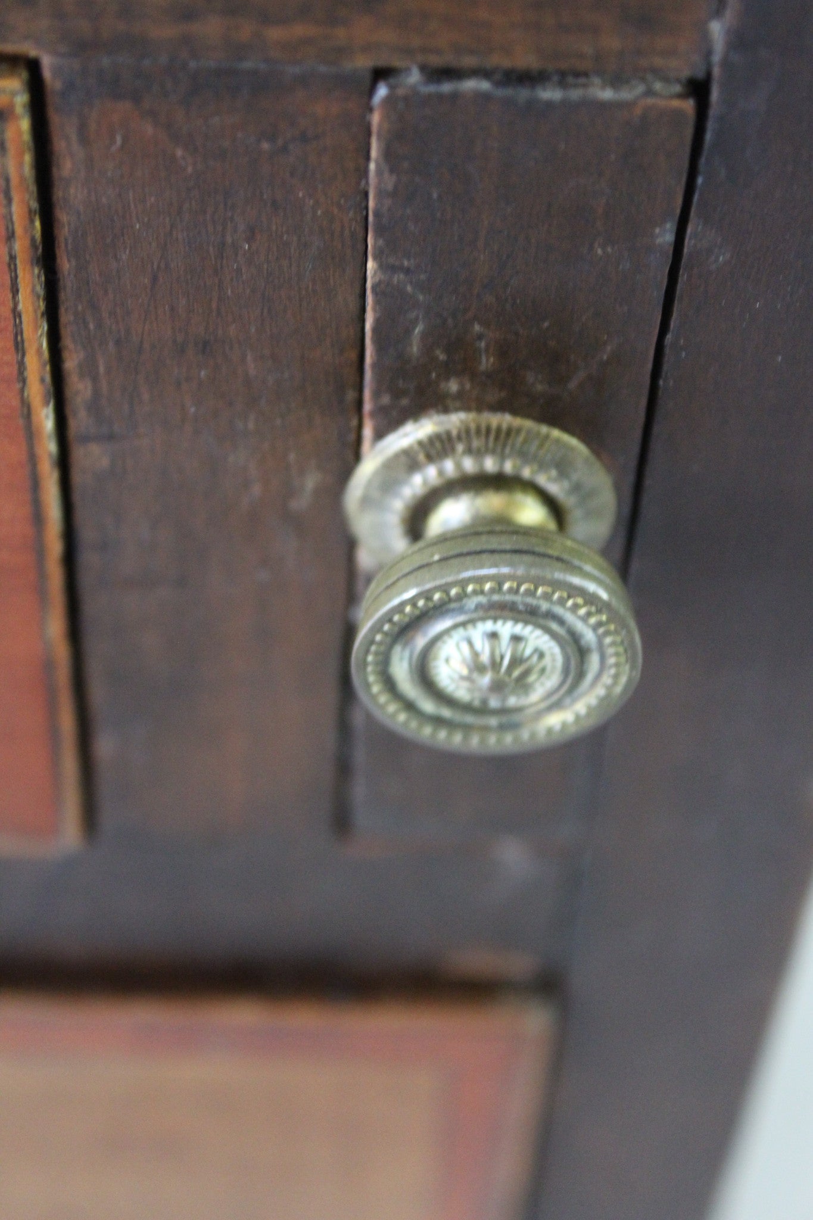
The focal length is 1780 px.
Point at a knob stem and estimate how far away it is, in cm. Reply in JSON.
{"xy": [485, 506], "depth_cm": 15.8}
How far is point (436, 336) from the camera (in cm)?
15.5
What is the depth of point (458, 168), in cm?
14.7
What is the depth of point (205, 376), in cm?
15.9
